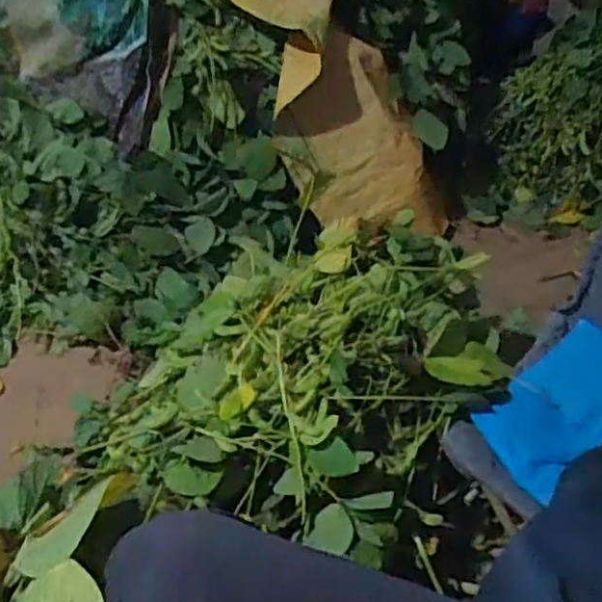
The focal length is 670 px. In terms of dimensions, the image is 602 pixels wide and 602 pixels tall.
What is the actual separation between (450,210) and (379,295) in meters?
0.948

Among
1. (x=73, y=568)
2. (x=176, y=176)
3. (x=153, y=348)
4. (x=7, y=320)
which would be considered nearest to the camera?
(x=73, y=568)

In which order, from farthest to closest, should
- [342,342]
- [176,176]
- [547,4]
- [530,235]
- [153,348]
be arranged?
[547,4], [530,235], [176,176], [153,348], [342,342]

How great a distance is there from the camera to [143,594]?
41.3 centimetres

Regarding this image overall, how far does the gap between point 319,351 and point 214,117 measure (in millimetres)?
853

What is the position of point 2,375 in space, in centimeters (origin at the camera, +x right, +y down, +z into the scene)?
(-55.5, 13.8, 122.4)

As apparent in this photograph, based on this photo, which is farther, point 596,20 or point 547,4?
point 547,4

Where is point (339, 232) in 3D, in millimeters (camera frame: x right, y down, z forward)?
(61, -108, 1051)

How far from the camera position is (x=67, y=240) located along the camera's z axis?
1.416 meters

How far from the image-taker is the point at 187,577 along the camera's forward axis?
0.423m

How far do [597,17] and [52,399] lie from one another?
1.821 metres

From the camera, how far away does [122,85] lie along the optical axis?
1500 mm

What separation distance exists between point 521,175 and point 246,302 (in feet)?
4.175

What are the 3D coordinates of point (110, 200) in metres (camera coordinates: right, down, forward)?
(-0.427, -0.224, 1.477)

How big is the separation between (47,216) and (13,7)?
0.573m

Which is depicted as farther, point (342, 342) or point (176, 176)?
point (176, 176)

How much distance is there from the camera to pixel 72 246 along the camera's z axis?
1.414 metres

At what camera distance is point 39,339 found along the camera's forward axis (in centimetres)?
130.8

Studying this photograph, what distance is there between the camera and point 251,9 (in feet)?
5.075

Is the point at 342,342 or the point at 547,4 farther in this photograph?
the point at 547,4

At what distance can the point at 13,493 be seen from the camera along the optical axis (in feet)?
1.829

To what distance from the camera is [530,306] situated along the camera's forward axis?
5.195 ft

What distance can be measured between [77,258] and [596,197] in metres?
1.429
